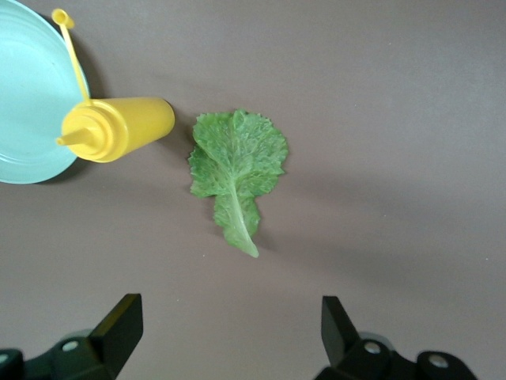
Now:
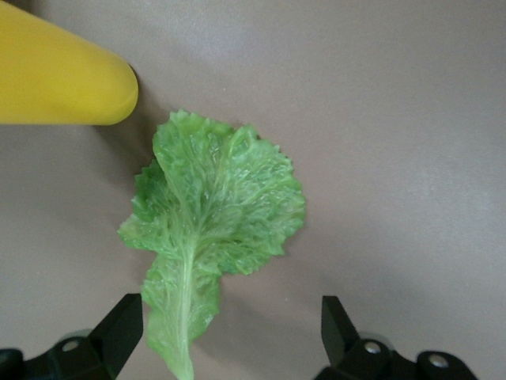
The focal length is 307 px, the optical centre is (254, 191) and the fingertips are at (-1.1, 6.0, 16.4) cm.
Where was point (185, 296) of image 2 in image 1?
[239, 212]
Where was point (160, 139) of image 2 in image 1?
[196, 133]
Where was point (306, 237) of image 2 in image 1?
[294, 159]
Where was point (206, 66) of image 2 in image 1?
[204, 85]
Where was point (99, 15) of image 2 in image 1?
[138, 79]
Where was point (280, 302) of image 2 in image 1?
[293, 202]
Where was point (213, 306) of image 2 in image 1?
[255, 216]
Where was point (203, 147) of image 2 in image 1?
[219, 129]
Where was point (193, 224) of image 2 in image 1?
[229, 172]
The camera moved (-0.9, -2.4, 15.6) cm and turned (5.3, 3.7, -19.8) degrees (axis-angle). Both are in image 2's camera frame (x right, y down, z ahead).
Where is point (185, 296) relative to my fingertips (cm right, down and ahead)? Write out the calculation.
Match in image 1: (239, 212)
Lens distortion: small
Corrected for the turn = (239, 212) rotated by (-5.3, -3.7, 19.8) degrees = (208, 231)
Shift in y = 231 − 296 = -65 px
Pixels from centre = 231 − 191 = 40 px
Depth = (focal length × move down − pixels from centre × move ahead) ÷ shift = (307 × (-2.4) − 40 × 15.6) ÷ (-65) = (-736.8 − 624) ÷ (-65) = -1360.8 ÷ (-65) = 20.9 cm
Right of the camera = (x − centre x) × depth ÷ focal length = (185 − 254) × 20.9 ÷ 307 = -4.7 cm
Down from the camera = (y − centre y) × depth ÷ focal length = (296 − 191) × 20.9 ÷ 307 = 7.1 cm
From the fingertips = (right, down, depth) − fingertips = (-4.7, 7.1, 20.9) − (-1.1, 6.0, 16.4) = (-3.6, 1.1, 4.5) cm
Between the fingers? no
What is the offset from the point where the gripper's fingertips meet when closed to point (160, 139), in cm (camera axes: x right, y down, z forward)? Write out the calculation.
Match in image 1: (196, 133)
Lens distortion: small
Corrected for the turn = (196, 133) rotated by (-5.3, -3.7, 19.8) degrees = (195, 141)
Shift in x = 195 − 160 = 35 px
Pixels from centre = 195 − 254 = -59 px
Depth = (focal length × move right − pixels from centre × move ahead) ÷ shift = (307 × (-0.9) − (-59) × 15.6) ÷ 35 = (-276.3 − (-920.4)) ÷ 35 = 644.1 ÷ 35 = 18.4 cm
Right of the camera = (x − centre x) × depth ÷ focal length = (160 − 254) × 18.4 ÷ 307 = -5.6 cm
Down from the camera = (y − centre y) × depth ÷ focal length = (139 − 191) × 18.4 ÷ 307 = -3.1 cm
From the fingertips = (right, down, depth) − fingertips = (-5.6, -3.1, 18.4) − (-1.1, 6.0, 16.4) = (-4.5, -9.1, 2.0) cm
Between the fingers? no
